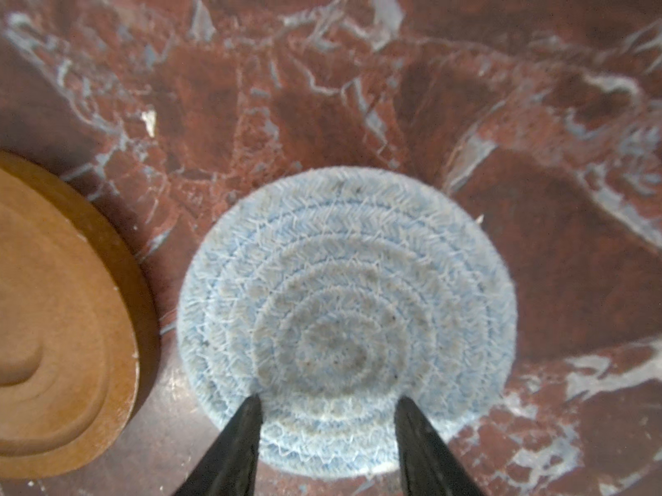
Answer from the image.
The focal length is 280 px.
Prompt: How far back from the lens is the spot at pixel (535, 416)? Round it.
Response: 4 in

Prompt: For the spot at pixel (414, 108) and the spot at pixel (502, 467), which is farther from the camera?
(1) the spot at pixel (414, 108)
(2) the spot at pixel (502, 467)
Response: 2

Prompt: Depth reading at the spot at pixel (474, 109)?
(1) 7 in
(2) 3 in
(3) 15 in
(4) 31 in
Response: 2

